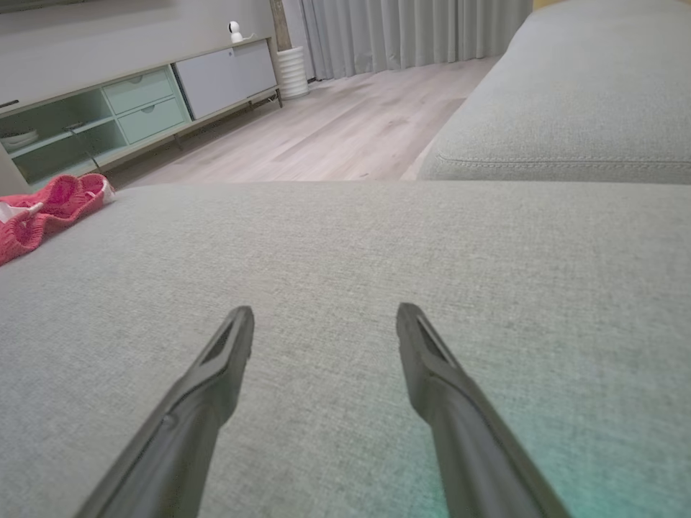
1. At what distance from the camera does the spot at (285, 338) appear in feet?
0.5
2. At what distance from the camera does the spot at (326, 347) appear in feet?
0.5
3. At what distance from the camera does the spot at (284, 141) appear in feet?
6.6
